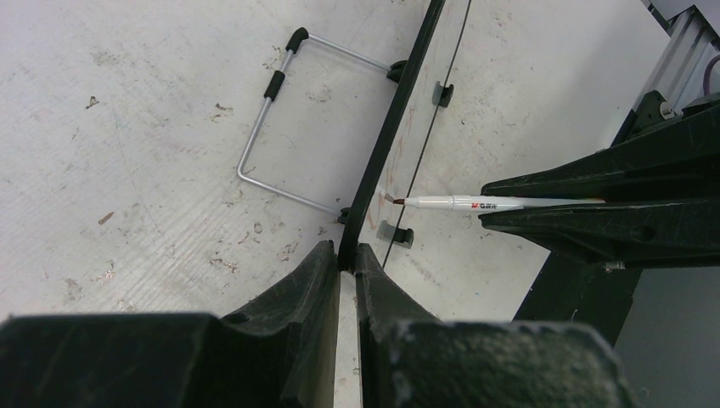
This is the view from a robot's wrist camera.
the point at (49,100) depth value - 28 cm
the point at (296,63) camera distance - 35 cm
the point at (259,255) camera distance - 31 cm
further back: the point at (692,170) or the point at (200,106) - the point at (200,106)
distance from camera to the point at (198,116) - 31 cm
